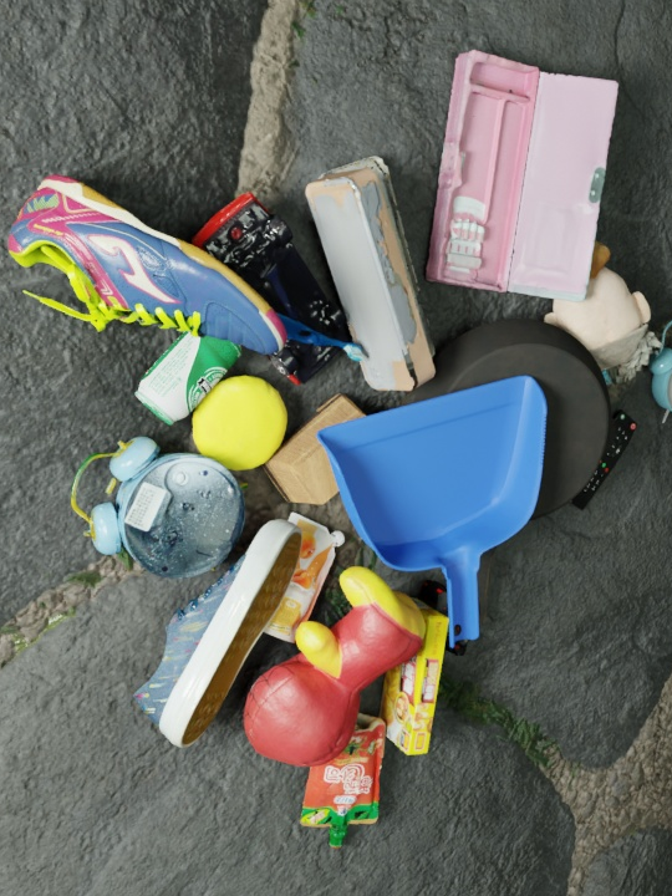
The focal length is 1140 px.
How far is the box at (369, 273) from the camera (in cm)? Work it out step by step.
Opposite edges: (341, 167), (412, 389)
Physical span ≈ 22.5 cm
Span in pixels = sqrt((412 - 341)^2 + (389 - 167)^2) = 233 px
Depth = focal length * physical span / span in pixels = 1140 * 22.5 / 233 = 110.1 cm
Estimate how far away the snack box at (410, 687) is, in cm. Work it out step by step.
Opposite edges: (425, 603), (402, 752)
Physical span ≈ 16.2 cm
Span in pixels = sqrt((425 - 402)^2 + (752 - 603)^2) = 151 px
Depth = focal length * physical span / span in pixels = 1140 * 16.2 / 151 = 122.3 cm
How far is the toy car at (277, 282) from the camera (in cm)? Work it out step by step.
Opposite edges: (223, 208), (326, 364)
Physical span ≈ 17.6 cm
Span in pixels = sqrt((326 - 223)^2 + (364 - 208)^2) = 187 px
Depth = focal length * physical span / span in pixels = 1140 * 17.6 / 187 = 107.3 cm
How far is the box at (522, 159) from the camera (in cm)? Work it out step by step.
Opposite edges: (536, 67), (503, 292)
Physical span ≈ 23.6 cm
Span in pixels = sqrt((536 - 503)^2 + (292 - 67)^2) = 227 px
Depth = focal length * physical span / span in pixels = 1140 * 23.6 / 227 = 118.5 cm
